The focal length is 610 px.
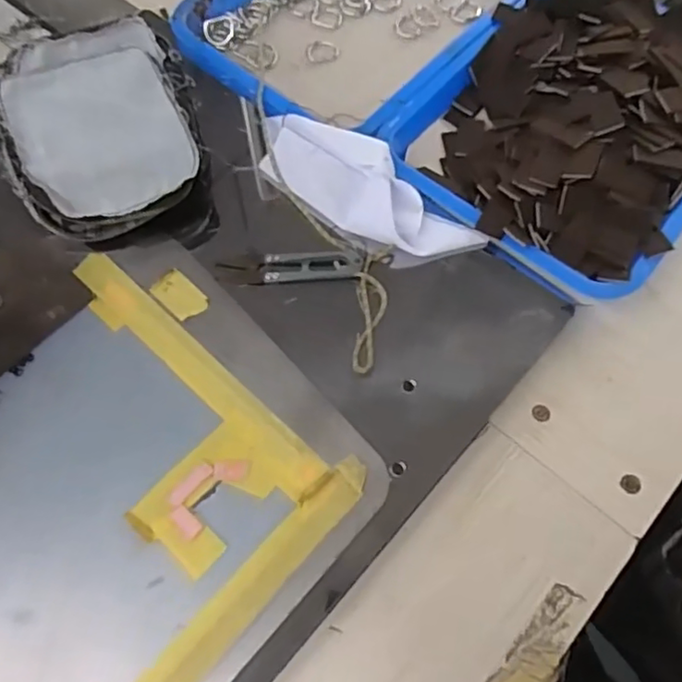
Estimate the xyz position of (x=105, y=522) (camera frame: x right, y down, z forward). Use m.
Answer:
(-0.139, 0.107, 0.360)

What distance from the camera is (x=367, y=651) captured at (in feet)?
1.167

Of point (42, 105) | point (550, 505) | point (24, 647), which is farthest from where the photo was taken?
point (42, 105)

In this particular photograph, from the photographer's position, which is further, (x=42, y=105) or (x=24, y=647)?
(x=42, y=105)

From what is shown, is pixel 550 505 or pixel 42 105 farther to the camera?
pixel 42 105

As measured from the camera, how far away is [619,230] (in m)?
0.431

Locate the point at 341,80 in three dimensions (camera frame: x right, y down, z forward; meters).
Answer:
(0.000, -0.223, 0.526)

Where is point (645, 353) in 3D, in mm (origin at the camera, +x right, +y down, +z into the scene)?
(213, 9, 434)

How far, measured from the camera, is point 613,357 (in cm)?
43.0

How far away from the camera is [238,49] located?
53.8 cm

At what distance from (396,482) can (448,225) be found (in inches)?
7.35

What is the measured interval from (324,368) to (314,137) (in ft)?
0.601

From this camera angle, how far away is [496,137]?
0.490m

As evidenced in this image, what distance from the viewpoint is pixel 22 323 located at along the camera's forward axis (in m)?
0.452

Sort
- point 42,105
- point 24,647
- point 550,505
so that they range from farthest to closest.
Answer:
point 42,105 → point 550,505 → point 24,647

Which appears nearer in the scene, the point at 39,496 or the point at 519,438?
the point at 39,496

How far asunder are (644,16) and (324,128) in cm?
28.9

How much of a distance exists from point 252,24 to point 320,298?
29.1cm

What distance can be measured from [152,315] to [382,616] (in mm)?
244

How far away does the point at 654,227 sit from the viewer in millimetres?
428

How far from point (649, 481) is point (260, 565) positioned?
9.75 inches

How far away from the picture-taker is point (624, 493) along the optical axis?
0.391 metres

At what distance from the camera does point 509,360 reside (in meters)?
0.406
